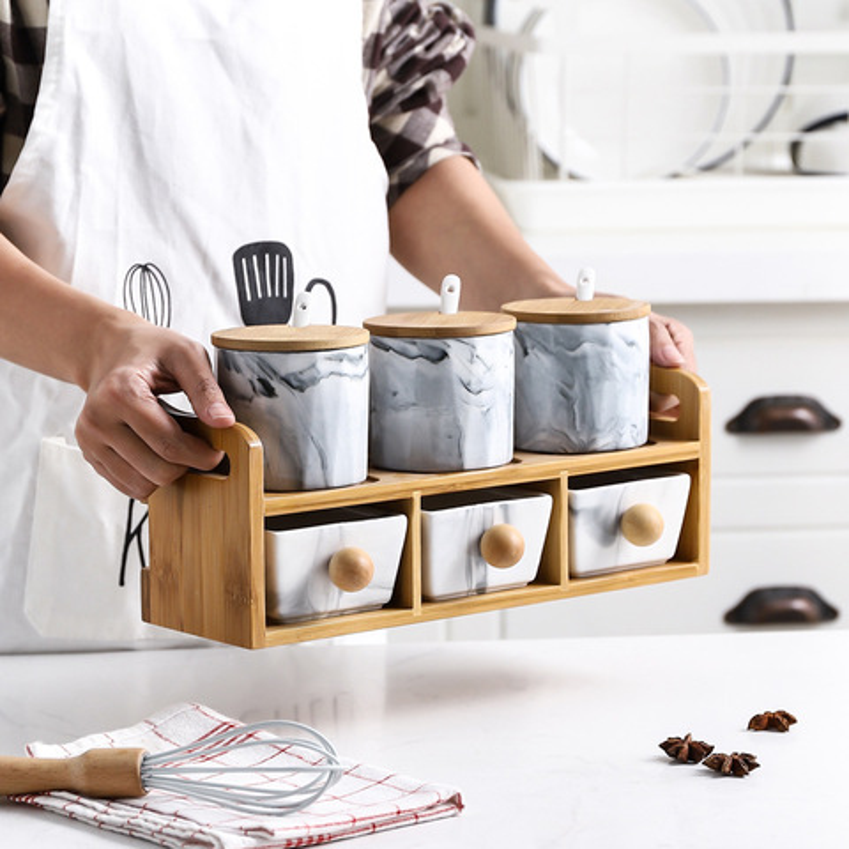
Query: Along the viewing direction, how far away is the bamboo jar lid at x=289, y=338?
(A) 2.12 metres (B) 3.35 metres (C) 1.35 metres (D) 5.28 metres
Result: (C)
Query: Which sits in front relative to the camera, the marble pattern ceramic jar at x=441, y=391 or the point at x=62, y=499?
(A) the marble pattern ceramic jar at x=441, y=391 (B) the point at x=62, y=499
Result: (A)
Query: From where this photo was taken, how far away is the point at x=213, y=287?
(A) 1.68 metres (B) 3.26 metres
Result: (A)
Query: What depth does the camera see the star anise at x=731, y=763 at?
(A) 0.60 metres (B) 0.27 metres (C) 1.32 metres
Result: (C)
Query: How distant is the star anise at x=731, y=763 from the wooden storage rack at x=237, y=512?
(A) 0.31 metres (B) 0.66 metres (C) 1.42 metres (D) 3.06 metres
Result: (A)
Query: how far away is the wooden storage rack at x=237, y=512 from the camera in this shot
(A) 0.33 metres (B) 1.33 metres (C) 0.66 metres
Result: (B)
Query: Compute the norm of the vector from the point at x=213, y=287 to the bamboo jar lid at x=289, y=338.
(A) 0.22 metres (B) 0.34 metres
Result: (B)
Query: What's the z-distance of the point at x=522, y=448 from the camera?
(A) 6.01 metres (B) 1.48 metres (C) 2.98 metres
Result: (B)
